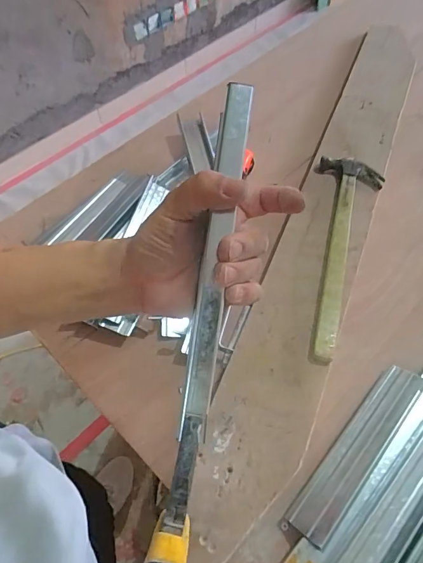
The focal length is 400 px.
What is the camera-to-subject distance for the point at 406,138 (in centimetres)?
77.5

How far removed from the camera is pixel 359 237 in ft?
2.09

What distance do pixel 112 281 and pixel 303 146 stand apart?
61.2 centimetres

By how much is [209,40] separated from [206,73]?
1.049ft

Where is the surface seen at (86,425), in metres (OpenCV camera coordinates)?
(-0.386, 0.445, 1.230)

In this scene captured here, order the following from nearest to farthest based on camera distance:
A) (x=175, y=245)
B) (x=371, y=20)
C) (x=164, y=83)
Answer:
(x=175, y=245), (x=371, y=20), (x=164, y=83)

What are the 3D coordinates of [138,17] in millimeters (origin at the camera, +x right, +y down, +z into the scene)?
(-342, -1232, 1852)

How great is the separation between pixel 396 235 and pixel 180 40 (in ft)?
6.33

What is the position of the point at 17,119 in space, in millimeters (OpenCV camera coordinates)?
(-791, -662, 1621)

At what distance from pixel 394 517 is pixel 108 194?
639mm

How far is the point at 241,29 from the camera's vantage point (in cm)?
238.5

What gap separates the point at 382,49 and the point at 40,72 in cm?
128.3

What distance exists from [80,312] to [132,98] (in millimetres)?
1974

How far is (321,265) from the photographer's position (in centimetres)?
59.9

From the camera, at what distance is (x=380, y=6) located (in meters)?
1.04

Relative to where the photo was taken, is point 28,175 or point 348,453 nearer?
point 348,453

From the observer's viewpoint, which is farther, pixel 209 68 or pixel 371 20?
pixel 209 68

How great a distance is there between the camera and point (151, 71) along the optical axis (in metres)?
2.06

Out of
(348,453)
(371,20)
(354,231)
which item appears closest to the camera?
(348,453)

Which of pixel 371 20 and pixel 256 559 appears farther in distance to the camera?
pixel 371 20

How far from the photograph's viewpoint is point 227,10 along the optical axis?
2.29 metres

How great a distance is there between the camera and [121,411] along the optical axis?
52.9cm

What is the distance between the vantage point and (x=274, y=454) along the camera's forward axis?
1.536 ft
